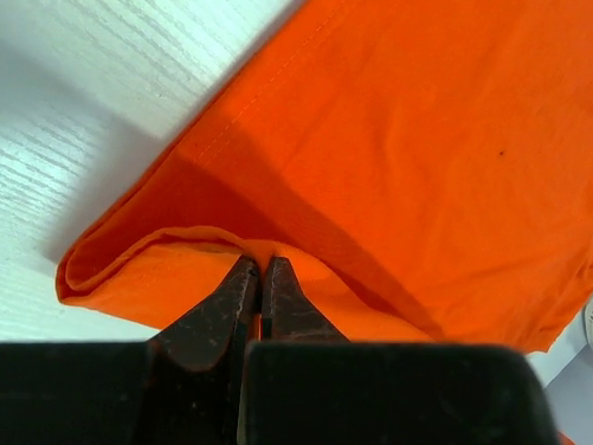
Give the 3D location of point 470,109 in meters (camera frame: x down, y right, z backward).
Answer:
(-0.066, 0.101, -0.271)

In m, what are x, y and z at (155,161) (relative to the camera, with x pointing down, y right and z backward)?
(-0.024, -0.056, -0.181)

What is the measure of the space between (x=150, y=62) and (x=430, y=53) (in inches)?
5.45

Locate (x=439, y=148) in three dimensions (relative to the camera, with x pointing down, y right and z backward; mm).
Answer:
(-44, 84, -275)

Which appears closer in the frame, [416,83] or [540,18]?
[416,83]

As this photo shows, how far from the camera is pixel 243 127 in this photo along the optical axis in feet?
0.633

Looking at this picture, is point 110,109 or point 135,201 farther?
point 135,201

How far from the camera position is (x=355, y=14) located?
192 millimetres

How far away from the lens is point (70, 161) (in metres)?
0.163

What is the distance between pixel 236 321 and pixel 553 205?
0.400m

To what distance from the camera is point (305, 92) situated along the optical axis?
0.657 ft

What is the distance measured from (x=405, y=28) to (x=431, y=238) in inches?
6.27

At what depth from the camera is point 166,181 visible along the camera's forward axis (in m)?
0.187

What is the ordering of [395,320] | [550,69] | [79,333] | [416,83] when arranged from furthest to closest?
[395,320], [550,69], [416,83], [79,333]

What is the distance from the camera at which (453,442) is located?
0.101 feet

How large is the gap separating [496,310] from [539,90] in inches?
10.10

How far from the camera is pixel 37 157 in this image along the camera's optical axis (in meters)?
0.156

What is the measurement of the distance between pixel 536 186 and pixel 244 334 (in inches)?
13.91

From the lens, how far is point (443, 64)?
0.778ft

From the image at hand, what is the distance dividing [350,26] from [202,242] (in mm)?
109

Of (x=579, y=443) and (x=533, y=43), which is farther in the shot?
(x=579, y=443)

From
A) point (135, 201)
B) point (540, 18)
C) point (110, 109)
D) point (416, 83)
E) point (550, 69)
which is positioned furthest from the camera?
point (550, 69)

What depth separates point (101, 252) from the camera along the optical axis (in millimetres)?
187
